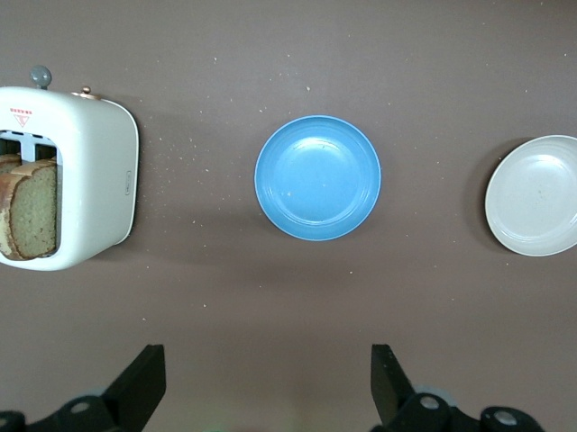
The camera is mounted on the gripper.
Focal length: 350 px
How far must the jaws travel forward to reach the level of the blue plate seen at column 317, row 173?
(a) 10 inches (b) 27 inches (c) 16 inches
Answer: (c) 16 inches
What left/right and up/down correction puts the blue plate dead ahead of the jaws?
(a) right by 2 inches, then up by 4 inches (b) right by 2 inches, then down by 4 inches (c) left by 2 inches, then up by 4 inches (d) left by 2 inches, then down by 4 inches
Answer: (a) right by 2 inches, then up by 4 inches
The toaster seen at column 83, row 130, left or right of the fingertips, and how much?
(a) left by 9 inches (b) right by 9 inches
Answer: (a) left by 9 inches
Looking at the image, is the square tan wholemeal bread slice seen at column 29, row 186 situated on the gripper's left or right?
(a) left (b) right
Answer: (a) left
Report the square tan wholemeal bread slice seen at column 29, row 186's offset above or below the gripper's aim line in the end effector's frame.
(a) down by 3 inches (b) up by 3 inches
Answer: (b) up by 3 inches
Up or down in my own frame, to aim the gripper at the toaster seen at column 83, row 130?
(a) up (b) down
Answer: (a) up
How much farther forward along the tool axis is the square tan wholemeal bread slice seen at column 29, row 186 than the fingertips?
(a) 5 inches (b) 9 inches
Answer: (b) 9 inches
